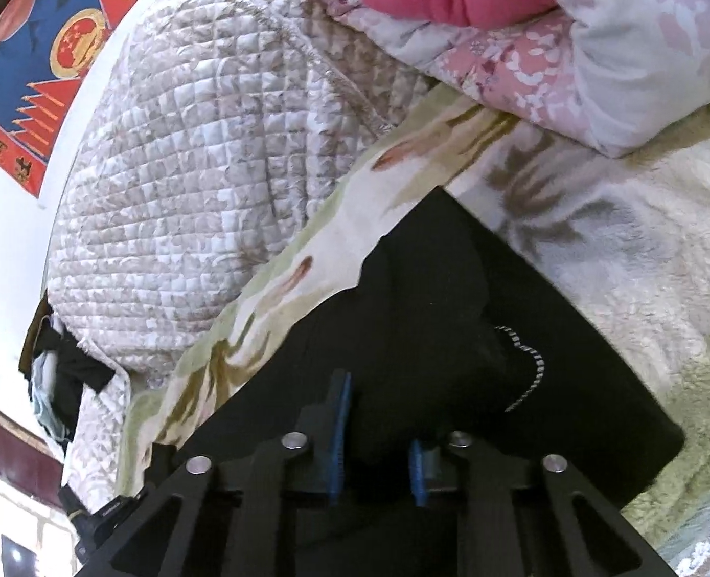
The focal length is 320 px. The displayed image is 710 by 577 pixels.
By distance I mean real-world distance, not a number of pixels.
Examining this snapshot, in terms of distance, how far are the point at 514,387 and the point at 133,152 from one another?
0.579 metres

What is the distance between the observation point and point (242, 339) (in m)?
0.385

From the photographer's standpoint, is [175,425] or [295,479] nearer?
[295,479]

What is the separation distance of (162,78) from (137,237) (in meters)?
0.293

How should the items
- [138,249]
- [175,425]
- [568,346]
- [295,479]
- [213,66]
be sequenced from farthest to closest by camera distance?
[138,249] > [175,425] > [213,66] > [568,346] > [295,479]

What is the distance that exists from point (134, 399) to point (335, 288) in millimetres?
612

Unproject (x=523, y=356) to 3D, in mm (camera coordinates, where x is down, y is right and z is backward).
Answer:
(25, 62, -102)

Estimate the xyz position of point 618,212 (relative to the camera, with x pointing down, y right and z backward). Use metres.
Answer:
(-0.039, 0.127, -0.110)

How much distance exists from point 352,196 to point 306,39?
0.249 meters

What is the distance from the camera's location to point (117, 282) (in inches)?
20.09

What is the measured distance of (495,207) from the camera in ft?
0.585

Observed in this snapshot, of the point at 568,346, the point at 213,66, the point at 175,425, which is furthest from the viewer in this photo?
the point at 175,425

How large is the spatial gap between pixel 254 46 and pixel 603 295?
1.557 ft

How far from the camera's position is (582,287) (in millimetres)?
112

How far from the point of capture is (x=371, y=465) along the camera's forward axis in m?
0.094

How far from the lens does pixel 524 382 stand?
0.096m

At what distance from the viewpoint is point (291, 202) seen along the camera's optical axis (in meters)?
0.460

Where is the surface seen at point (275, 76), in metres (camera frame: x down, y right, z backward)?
(-0.299, -0.117, -0.362)

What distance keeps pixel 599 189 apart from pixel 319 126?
37.3 centimetres

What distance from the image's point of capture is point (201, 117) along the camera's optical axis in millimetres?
364

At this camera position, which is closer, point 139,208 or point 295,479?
point 295,479

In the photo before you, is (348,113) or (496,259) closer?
(496,259)

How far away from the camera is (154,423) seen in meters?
0.517
